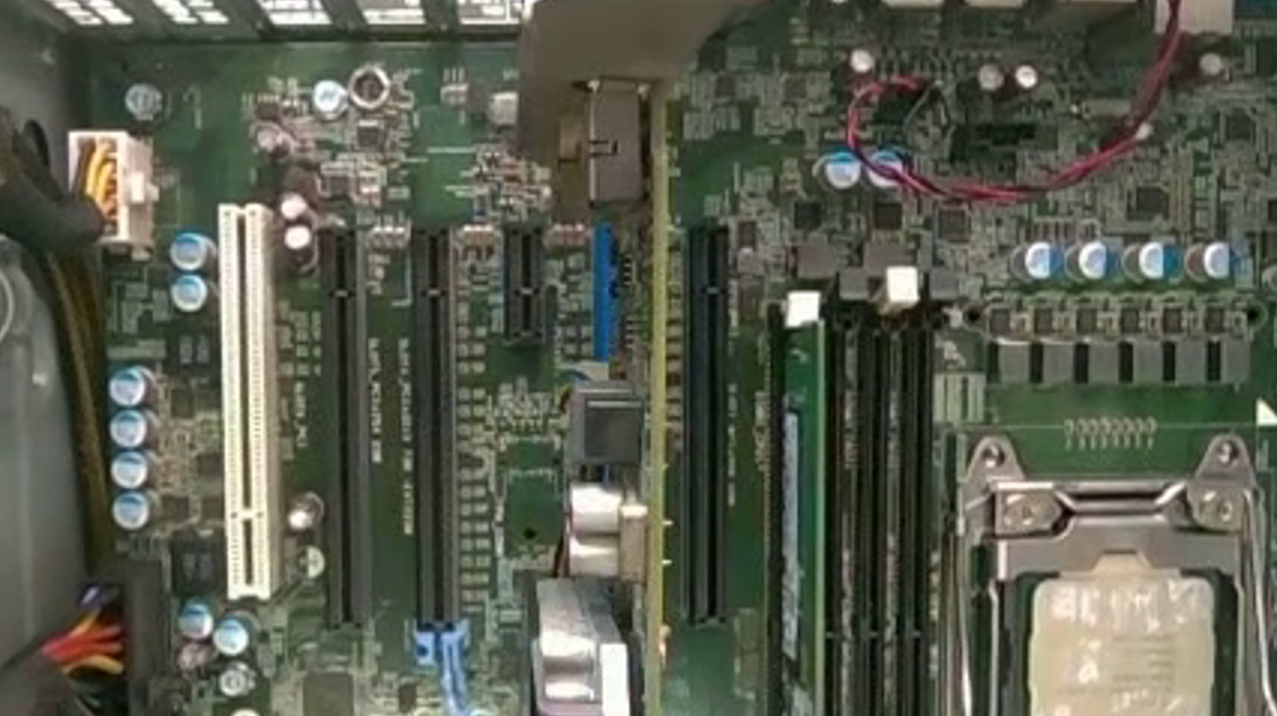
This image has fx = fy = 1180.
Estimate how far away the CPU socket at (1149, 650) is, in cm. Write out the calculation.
Real span ≈ 7.6 cm
Opposite edges: (947, 653), (1264, 649)
Apparent span = √((1264 − 947)² + (653 − 649)²) = 317 px
Distance = focal length × real span ÷ apparent span = 1180 × 7.6 ÷ 317 = 28.3 cm
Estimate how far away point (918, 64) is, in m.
0.264
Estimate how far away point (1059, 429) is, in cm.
27.1
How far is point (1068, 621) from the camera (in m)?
0.269
